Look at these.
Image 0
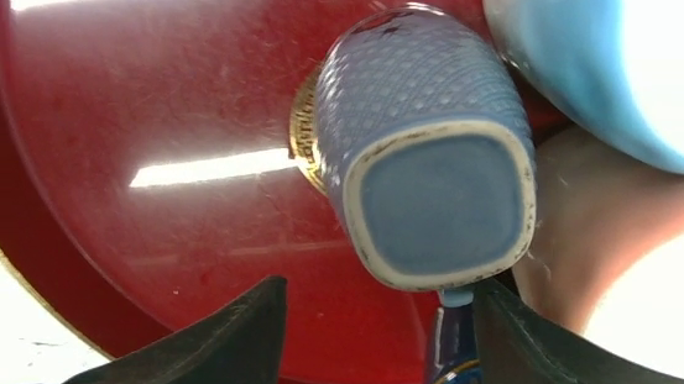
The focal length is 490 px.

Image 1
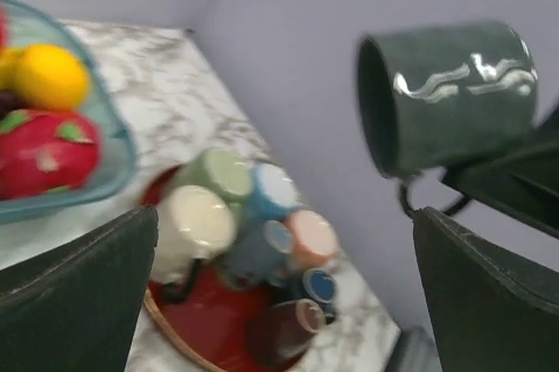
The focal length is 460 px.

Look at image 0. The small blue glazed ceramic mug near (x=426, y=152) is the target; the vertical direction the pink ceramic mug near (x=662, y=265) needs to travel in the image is up.
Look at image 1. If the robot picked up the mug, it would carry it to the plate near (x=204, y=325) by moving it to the left in the frame.
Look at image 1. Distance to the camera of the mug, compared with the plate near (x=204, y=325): closer.
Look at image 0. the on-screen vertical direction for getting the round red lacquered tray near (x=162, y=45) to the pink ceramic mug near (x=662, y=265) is down
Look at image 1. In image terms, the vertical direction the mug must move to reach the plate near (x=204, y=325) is down.
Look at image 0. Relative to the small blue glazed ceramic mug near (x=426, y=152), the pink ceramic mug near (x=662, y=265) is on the right in the image.
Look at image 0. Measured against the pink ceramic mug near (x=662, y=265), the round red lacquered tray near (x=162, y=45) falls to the left in the image.
